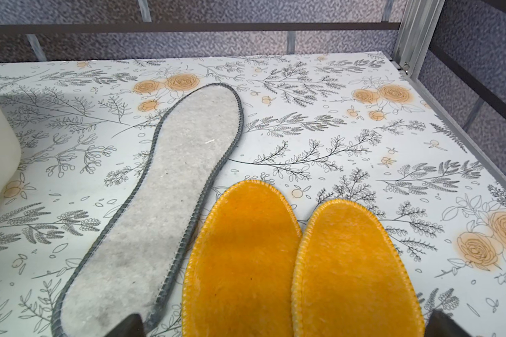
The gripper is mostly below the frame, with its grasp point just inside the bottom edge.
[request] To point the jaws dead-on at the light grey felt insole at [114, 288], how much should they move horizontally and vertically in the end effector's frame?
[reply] left: 9.9 cm / down: 4.7 cm
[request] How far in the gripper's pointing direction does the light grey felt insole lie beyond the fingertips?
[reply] 5.6 cm
